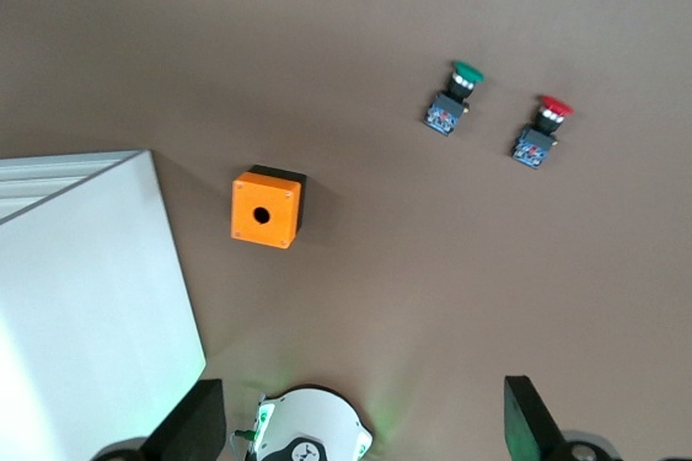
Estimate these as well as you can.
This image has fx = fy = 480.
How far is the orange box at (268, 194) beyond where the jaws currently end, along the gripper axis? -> 0.408m more.
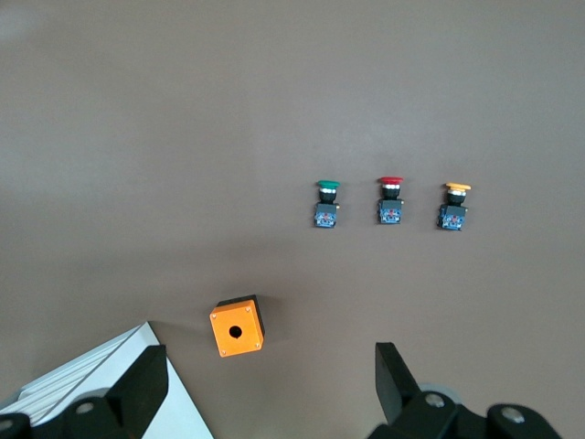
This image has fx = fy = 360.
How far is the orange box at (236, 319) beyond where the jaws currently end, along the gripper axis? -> 0.413m more.
